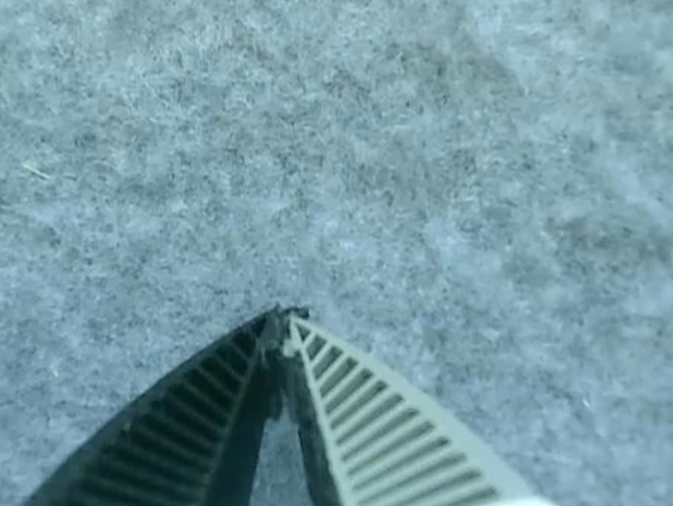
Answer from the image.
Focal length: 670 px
The estimated depth of the point at (36,304) from the camera is 13.5 centimeters.
Straight-line distance, the point at (99,71) to the point at (262,174): 4.1 centimeters.
The picture puts the point at (99,71) at a depth of 13.8 centimeters.
The distance from the camera to the point at (80,392) is 13.4 centimeters.
In this photo, of the point at (211,391) and the point at (106,186), the more distant one is the point at (106,186).
